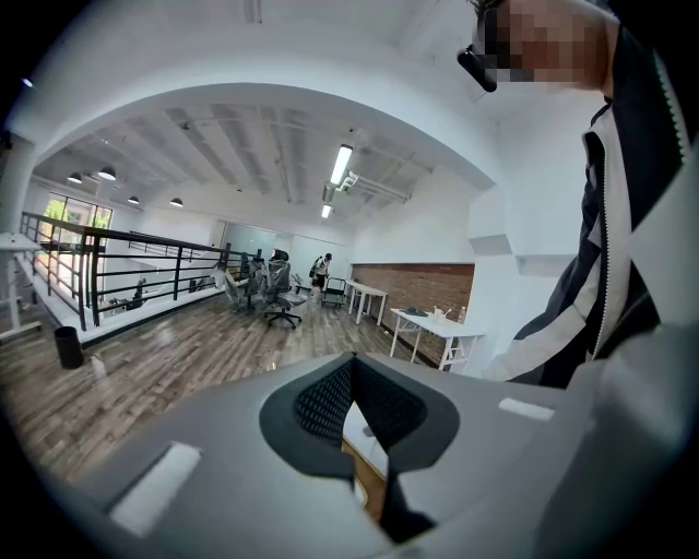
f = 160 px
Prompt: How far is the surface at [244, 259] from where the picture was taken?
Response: approximately 4.51 metres

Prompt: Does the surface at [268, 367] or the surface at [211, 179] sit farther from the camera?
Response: the surface at [211, 179]

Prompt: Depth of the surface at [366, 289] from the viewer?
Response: approximately 3.69 metres

